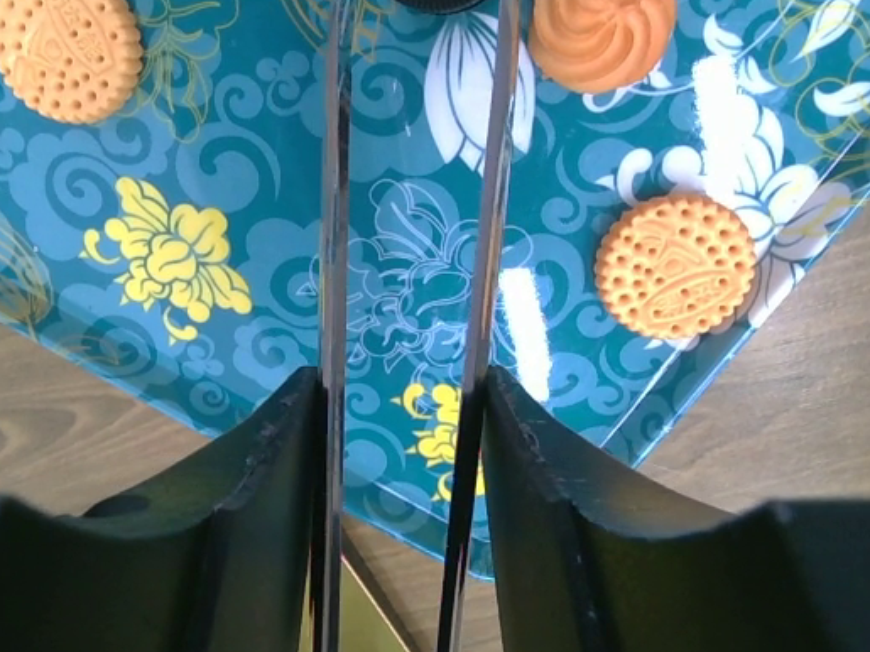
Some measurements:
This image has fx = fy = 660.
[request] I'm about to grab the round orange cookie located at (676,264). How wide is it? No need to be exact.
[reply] Around 5 centimeters, I'd say.
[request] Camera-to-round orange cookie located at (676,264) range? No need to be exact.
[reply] The depth is 20 centimeters.
